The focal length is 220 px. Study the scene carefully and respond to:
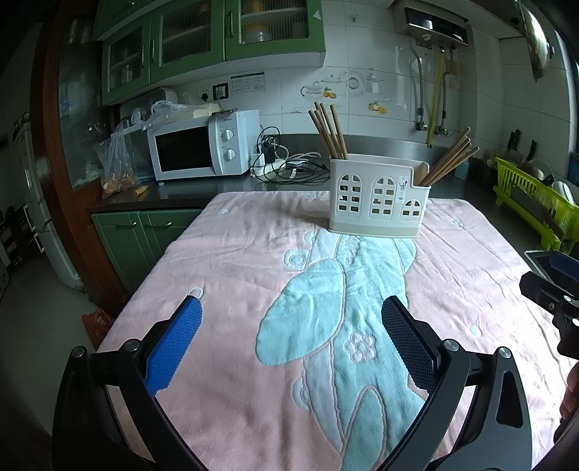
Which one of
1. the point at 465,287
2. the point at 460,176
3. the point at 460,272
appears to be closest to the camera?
the point at 465,287

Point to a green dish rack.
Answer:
(549, 196)

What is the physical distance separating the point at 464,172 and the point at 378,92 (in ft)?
1.92

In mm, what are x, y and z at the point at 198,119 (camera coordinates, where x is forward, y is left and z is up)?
(706, 349, 432)

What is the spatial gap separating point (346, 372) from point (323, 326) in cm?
6.7

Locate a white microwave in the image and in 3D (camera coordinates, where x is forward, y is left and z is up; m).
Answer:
(203, 147), at (0.761, 0.339, 0.332)

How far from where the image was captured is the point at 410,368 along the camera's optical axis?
7.0 centimetres

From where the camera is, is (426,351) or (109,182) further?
(109,182)

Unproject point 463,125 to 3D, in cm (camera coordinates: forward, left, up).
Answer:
(82.8, -92.5, 58.3)

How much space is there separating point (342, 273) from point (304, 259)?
68 millimetres

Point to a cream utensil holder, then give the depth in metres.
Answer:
[378,198], 0.375 metres

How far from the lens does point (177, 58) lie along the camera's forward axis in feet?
1.97

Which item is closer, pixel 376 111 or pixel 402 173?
pixel 402 173

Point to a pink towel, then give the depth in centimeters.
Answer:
[232,261], 36.2 centimeters

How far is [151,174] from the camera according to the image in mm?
926

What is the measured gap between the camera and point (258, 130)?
94.1 centimetres

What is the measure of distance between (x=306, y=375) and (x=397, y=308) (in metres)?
0.16

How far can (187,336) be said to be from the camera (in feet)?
0.29

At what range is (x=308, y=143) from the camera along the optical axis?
1.05 metres

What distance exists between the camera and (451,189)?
0.71 meters

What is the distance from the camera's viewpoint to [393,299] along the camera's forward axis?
3.90 inches
